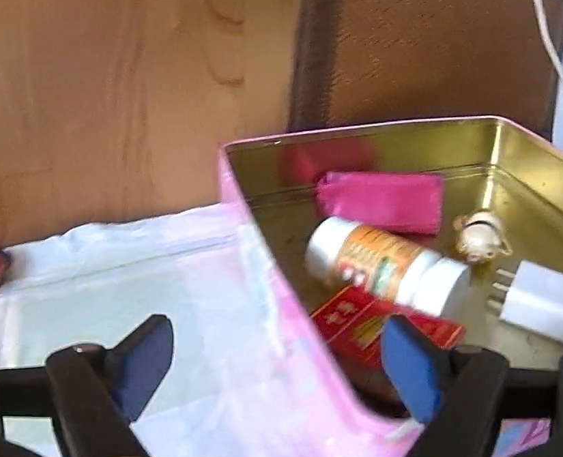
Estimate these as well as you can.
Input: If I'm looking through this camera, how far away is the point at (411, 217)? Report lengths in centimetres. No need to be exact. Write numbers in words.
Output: forty-two centimetres
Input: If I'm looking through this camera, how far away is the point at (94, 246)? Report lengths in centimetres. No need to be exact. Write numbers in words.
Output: forty-one centimetres
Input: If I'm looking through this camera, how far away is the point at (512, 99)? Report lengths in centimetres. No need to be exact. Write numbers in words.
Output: fifty-five centimetres
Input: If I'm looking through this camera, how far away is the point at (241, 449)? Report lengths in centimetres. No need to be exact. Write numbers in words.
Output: twenty-five centimetres
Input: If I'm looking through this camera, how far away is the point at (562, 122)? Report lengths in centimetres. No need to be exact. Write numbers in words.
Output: sixty centimetres
